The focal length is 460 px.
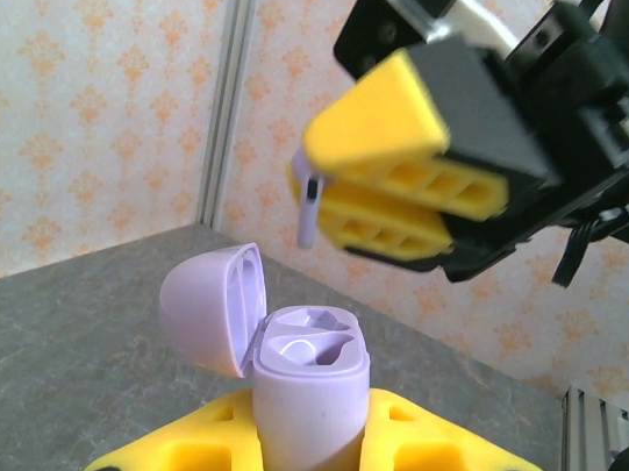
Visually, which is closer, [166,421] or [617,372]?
[166,421]

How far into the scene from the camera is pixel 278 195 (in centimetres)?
88.1

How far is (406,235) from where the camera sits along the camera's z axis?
16.1 cm

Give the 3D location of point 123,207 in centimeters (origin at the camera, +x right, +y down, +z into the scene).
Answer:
(-32.5, -4.7, 77.3)

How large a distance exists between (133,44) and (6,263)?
36.3 centimetres

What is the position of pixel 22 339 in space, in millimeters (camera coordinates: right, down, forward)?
(-329, 117, 501)

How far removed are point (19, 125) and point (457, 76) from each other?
614 mm

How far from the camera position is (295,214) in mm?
872

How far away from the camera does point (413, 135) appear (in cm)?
12.4

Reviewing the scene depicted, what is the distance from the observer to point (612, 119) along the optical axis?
146mm

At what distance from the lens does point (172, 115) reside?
0.796m

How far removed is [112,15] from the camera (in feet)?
2.080

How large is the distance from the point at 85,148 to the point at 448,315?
62.9cm

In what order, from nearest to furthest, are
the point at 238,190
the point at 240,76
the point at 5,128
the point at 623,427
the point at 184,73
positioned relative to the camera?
the point at 5,128 → the point at 623,427 → the point at 184,73 → the point at 240,76 → the point at 238,190

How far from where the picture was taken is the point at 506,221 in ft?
0.541

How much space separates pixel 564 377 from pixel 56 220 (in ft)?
2.645

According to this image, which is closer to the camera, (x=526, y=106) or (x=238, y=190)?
(x=526, y=106)

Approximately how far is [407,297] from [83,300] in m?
0.509

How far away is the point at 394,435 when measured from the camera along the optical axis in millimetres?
75

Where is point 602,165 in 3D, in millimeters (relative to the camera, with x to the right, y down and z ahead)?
(85, -21, 137)

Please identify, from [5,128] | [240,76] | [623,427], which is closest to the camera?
[5,128]

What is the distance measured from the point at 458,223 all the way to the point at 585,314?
2.025 feet

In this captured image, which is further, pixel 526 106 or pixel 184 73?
pixel 184 73
